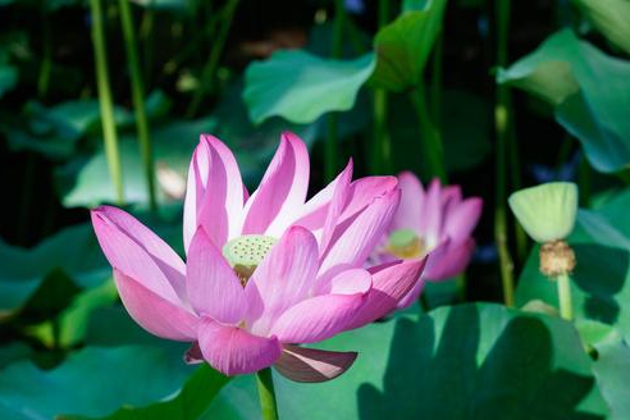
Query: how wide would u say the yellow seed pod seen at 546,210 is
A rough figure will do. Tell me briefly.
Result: Looks like 4 cm.
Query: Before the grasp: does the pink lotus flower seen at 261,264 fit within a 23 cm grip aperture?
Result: yes
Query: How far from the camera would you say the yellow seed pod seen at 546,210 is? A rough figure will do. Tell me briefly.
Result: Depth: 104 cm.
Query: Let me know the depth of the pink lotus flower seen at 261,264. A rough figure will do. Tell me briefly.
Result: Roughly 80 cm.
